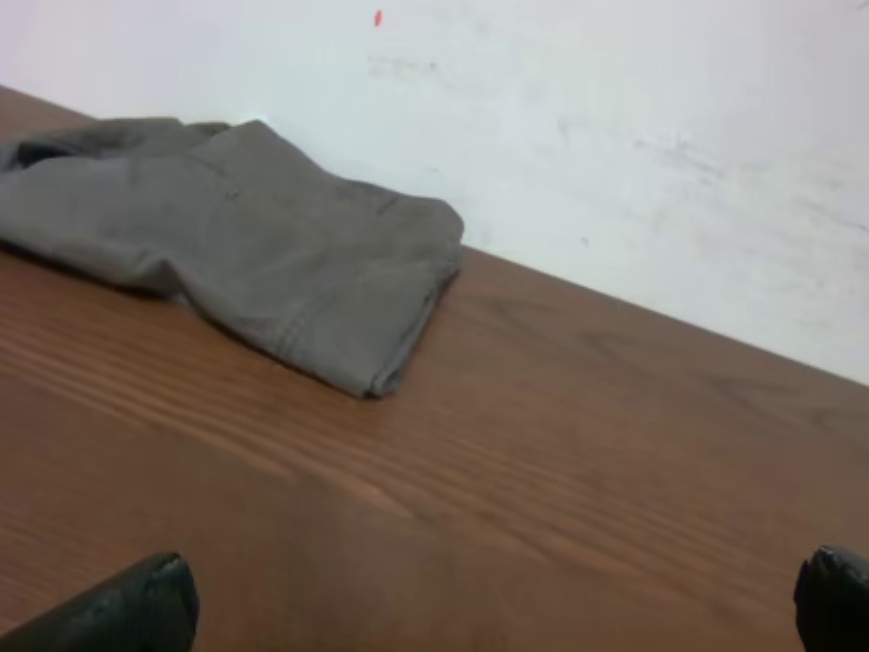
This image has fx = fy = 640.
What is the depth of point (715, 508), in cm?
39.8
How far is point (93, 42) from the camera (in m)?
0.56
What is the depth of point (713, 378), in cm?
54.3
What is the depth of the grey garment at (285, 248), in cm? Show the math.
Real span ~ 30.8 cm
Edges: (25, 137), (430, 311)
Apparent span = sqrt((430 - 25)**2 + (311 - 137)**2) = 441 px
Depth = focal length * real span / apparent span = 640 * 30.8 / 441 = 44.7 cm
